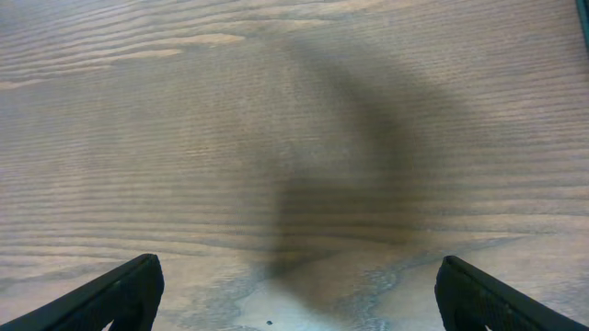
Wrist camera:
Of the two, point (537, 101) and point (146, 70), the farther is point (146, 70).
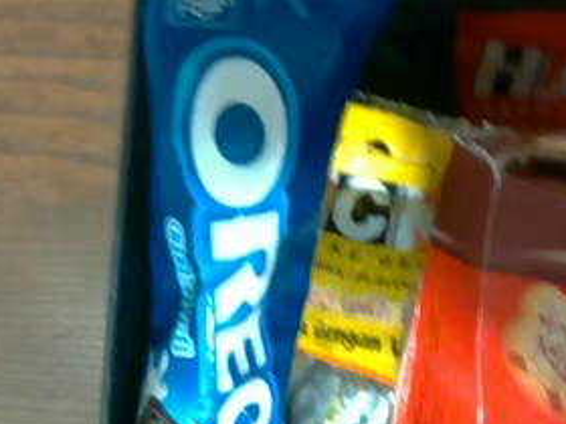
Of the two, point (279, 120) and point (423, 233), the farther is point (423, 233).
